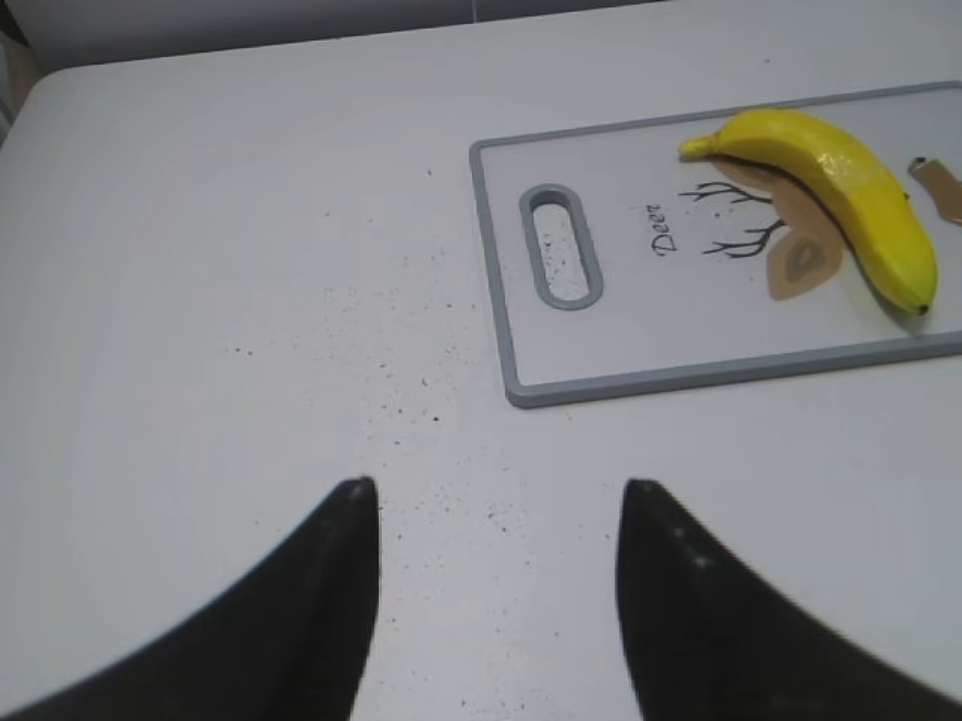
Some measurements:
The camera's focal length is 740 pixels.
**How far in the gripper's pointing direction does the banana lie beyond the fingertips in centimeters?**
33.9

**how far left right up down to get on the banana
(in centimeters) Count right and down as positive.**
(21.3, -0.3)

